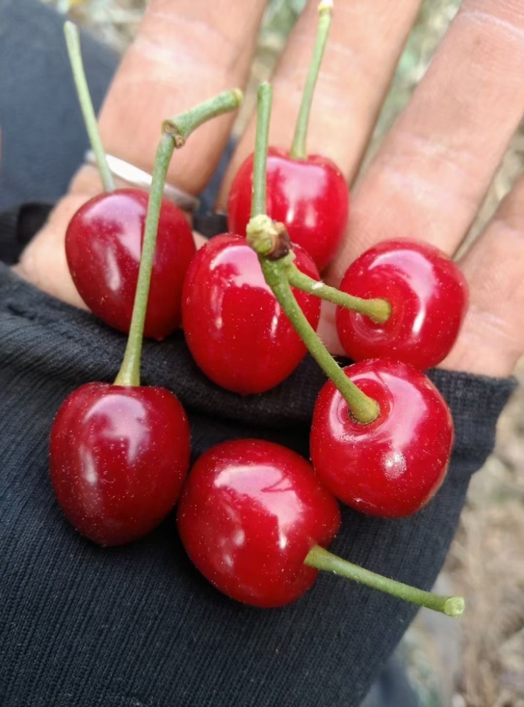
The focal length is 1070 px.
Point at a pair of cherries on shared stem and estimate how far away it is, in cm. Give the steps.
Position in the image: (374, 393)
Endpoints: (268, 86), (413, 510)
Span in pixels = sqrt((413 - 268)**2 + (510 - 86)**2) = 448 px
True span ~ 5.8 cm
Depth = focal length * true span / span in pixels = 1070 * 5.8 / 448 = 13.9 cm
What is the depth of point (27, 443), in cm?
15.1
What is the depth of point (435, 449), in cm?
13.9
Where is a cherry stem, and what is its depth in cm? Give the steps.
Position in the image: (152, 215)
Endpoints: (114, 383), (197, 105)
Span in pixels = sqrt((197 - 114)**2 + (383 - 105)**2) = 290 px
True span ~ 4.0 cm
Depth = focal length * true span / span in pixels = 1070 * 4.0 / 290 = 14.8 cm
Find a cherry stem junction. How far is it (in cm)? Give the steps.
Position in the image: (277, 278)
Endpoints: (260, 86), (362, 422)
Span in pixels = sqrt((362 - 260)**2 + (422 - 86)**2) = 351 px
True span ~ 4.2 cm
Depth = focal length * true span / span in pixels = 1070 * 4.2 / 351 = 12.8 cm
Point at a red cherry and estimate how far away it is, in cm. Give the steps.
Position in the image: (256, 520)
Endpoints: (226, 442), (284, 604)
Span in pixels = sqrt((284 - 226)**2 + (604 - 442)**2) = 172 px
True span ~ 2.3 cm
Depth = focal length * true span / span in pixels = 1070 * 2.3 / 172 = 14.3 cm
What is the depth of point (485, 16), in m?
0.19
